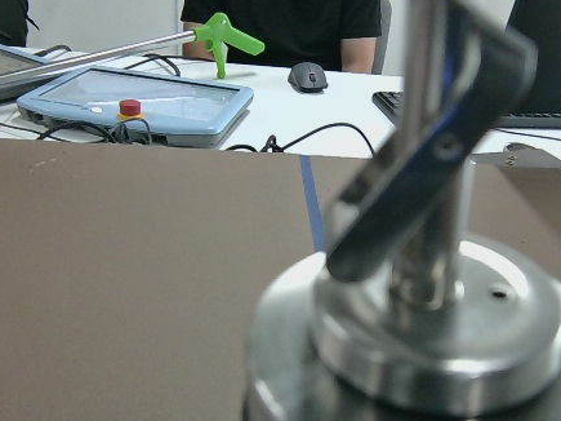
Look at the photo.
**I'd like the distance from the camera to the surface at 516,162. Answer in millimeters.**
Approximately 725 mm

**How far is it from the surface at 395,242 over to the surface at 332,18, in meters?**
Approximately 1.354 m

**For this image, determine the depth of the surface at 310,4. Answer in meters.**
Approximately 1.386 m

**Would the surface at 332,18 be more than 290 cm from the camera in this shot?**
No

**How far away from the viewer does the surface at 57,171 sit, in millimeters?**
Approximately 537 mm

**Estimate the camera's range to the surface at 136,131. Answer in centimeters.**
Approximately 81.4 cm

